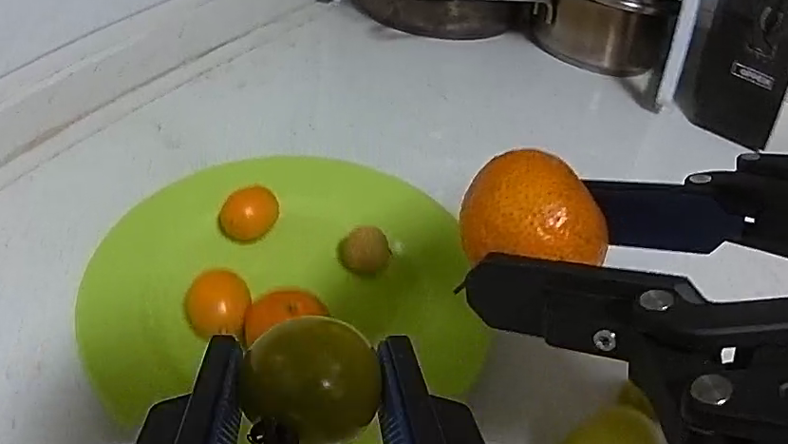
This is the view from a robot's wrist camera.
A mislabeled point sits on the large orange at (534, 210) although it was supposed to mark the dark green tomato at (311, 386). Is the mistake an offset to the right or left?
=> right
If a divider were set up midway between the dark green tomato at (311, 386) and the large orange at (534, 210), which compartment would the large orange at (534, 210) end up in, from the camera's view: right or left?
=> right
